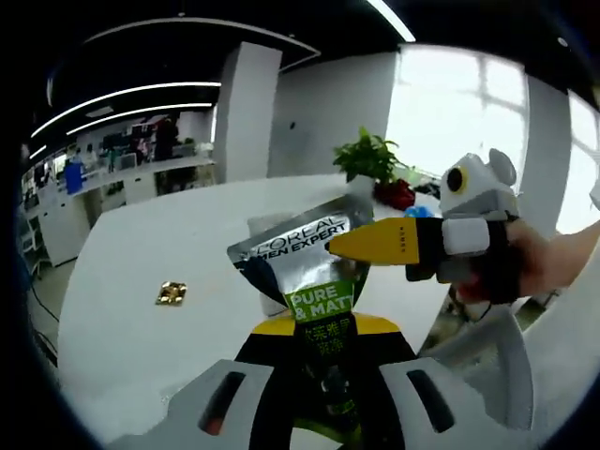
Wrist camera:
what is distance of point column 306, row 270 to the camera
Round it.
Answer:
about 11 cm
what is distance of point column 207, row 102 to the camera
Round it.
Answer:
about 406 cm
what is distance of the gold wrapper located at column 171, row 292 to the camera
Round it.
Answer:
about 30 cm
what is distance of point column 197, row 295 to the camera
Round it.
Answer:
about 31 cm
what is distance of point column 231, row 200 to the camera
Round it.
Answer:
about 81 cm
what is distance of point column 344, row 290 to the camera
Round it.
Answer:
about 11 cm
